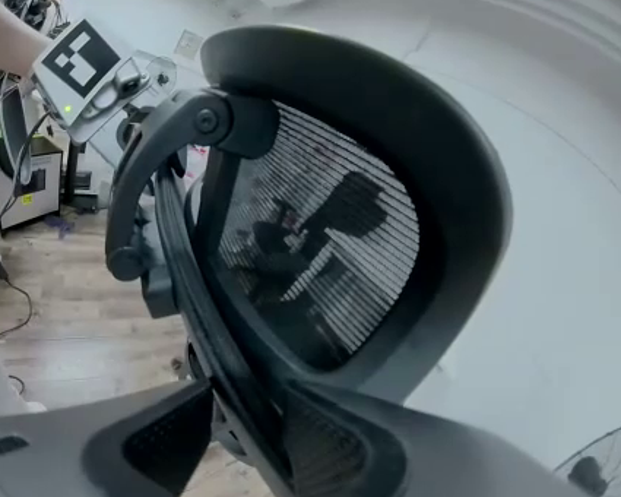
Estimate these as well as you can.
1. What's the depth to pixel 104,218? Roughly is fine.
approx. 1.15m
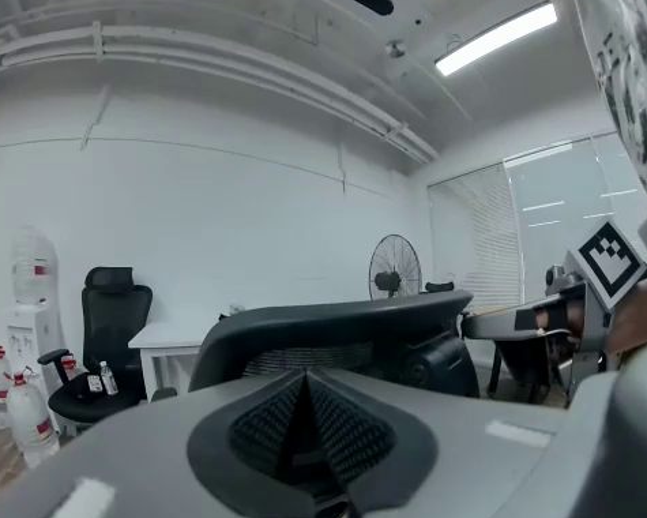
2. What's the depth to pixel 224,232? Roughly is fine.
approx. 1.55m
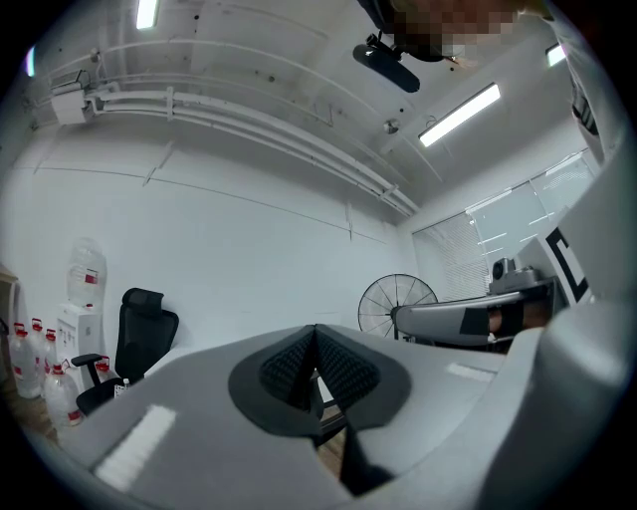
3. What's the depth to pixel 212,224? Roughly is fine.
approx. 1.24m
